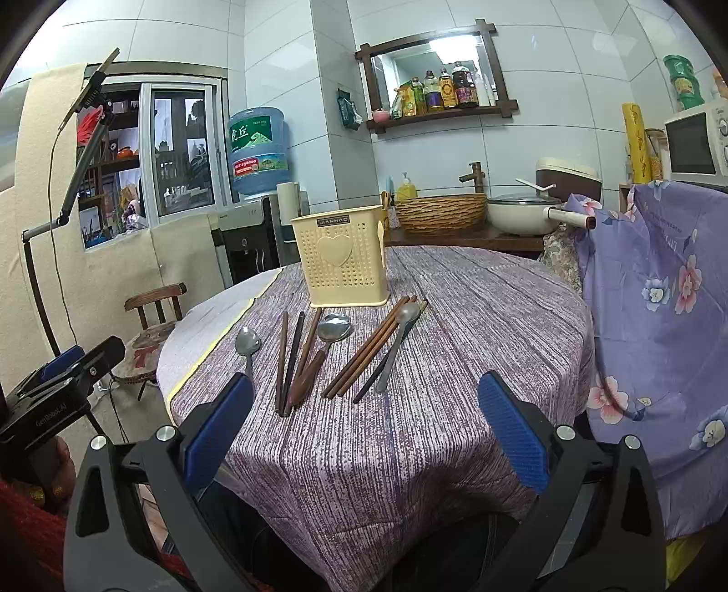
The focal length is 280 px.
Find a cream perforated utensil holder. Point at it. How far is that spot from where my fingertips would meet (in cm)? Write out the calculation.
Where the fingertips would meet: at (367, 371), depth ≈ 12.9 cm
Cream perforated utensil holder: at (342, 243), depth ≈ 42.1 cm
Forward = object depth - fingertip depth = 42.1 - 12.9 = 29.2 cm
Right of the fingertips ≈ -3.5 cm
Down from the fingertips ≈ -11.3 cm
Straight-line distance = √(forward² + right² + down²) = √(29.2² + (-3.5)² + (-11.3)²) = 31.5 cm
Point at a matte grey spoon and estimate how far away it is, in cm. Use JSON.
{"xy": [408, 313], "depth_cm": 36.1}
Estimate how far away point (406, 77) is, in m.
1.13
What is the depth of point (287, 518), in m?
0.20
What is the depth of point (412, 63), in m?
1.07
